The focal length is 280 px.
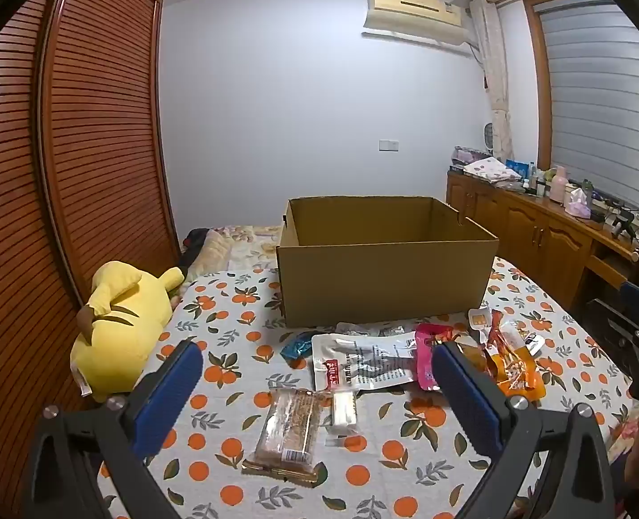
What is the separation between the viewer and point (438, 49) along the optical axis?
5.620 ft

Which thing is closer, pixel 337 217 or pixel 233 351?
pixel 233 351

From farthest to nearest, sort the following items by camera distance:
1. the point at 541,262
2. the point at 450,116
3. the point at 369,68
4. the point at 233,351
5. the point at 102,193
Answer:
the point at 450,116, the point at 369,68, the point at 541,262, the point at 102,193, the point at 233,351

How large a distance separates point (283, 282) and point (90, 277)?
0.68 meters

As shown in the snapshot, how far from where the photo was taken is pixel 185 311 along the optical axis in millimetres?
399

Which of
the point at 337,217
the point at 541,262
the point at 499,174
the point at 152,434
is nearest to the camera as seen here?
the point at 152,434

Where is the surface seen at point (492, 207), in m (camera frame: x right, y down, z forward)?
(1.235, -0.377, 1.664)

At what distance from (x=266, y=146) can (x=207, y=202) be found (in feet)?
2.22

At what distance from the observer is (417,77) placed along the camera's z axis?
182.7 cm

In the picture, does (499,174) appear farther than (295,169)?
No

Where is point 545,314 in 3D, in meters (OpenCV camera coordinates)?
(0.389, 0.093, 0.347)

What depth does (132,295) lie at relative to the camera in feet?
1.81

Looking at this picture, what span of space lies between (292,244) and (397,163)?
79.23 inches

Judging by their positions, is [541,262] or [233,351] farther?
[541,262]

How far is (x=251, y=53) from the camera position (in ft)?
5.39

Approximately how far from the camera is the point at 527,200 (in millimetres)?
1294

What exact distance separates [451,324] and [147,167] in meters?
1.22

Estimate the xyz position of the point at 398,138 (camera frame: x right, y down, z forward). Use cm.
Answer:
(65.4, -100.9, 206.3)

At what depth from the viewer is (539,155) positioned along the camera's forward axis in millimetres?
1440

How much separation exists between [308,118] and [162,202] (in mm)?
1326

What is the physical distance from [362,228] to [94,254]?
0.77m

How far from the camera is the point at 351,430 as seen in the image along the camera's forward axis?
225 mm

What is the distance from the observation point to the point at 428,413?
0.23 metres
